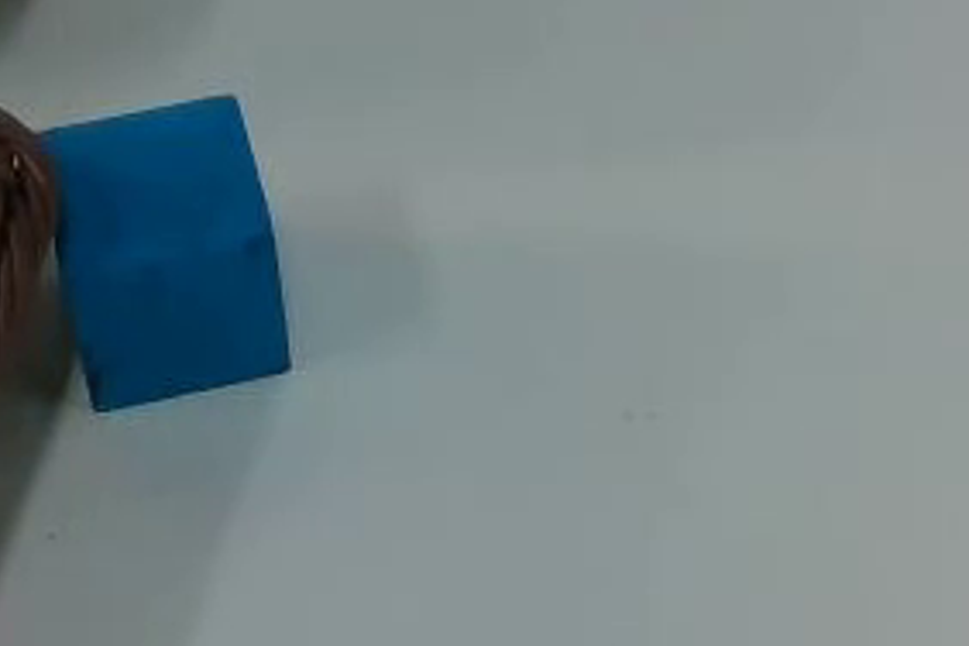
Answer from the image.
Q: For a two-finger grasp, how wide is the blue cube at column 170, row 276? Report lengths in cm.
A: approximately 4.8 centimeters
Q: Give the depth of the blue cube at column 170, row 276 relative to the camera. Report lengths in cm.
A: approximately 47.2 centimeters
